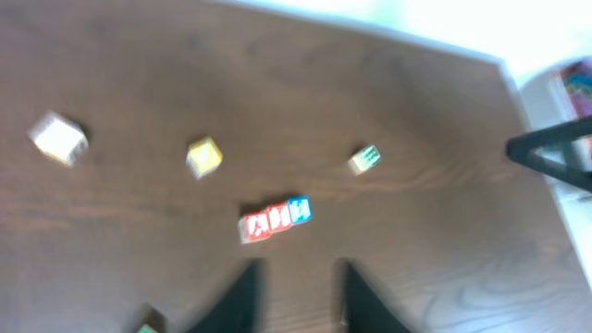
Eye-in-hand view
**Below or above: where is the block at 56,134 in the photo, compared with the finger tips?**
above

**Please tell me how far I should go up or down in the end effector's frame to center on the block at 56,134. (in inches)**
1.1 inches down

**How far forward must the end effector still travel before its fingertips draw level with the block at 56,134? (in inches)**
roughly 8.2 inches

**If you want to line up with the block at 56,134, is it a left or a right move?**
left

